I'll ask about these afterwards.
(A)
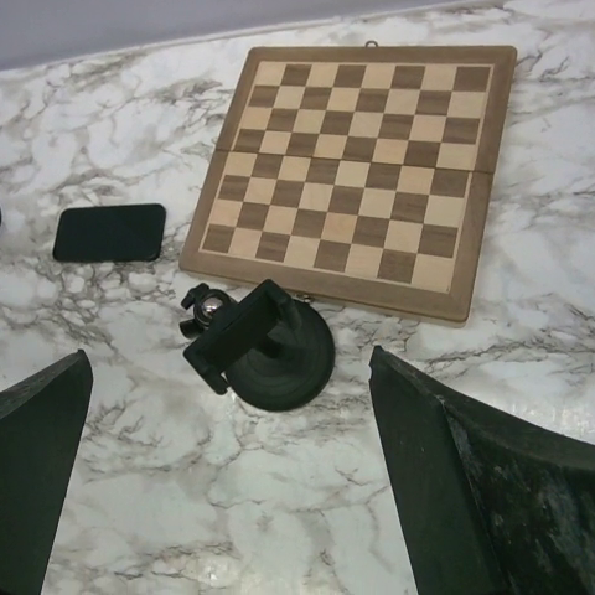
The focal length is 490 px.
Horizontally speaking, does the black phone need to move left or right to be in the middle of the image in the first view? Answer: Right.
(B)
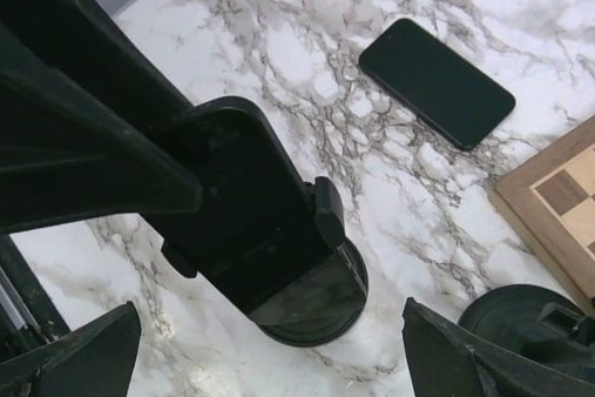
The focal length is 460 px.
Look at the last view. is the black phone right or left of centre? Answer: Right.
